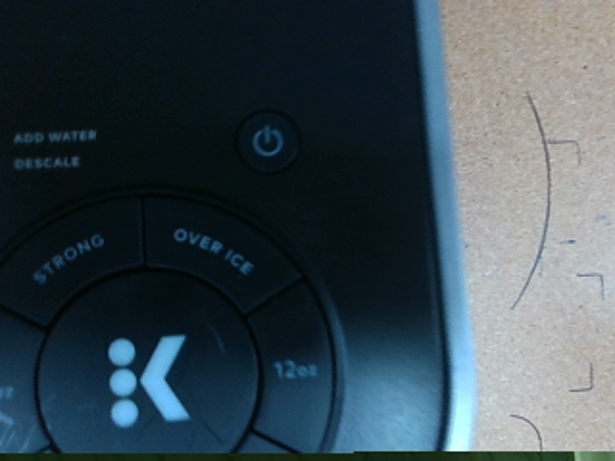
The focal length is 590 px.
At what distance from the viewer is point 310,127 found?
113 millimetres

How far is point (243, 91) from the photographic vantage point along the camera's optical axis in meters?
0.113

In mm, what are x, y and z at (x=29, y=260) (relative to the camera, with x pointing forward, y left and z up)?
(106, 51, -5)

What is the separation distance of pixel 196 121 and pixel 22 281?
42mm

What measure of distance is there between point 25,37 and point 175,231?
4.6 centimetres

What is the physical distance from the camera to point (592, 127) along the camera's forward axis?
1.434ft

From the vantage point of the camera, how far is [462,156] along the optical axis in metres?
0.428

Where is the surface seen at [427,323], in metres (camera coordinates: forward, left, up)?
(0.112, -0.021, -0.018)

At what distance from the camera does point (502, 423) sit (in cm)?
42.2

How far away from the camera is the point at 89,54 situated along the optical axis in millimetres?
111

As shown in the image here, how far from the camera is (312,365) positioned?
108 millimetres

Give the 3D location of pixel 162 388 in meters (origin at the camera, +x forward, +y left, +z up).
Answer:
(0.106, 0.028, -0.028)

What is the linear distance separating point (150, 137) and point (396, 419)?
7.0cm

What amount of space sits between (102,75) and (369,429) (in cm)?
8.2

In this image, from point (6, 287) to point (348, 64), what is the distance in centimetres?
7.5

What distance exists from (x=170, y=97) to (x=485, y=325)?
358 millimetres

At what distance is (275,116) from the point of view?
11.3cm

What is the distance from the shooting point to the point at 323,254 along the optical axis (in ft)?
0.364
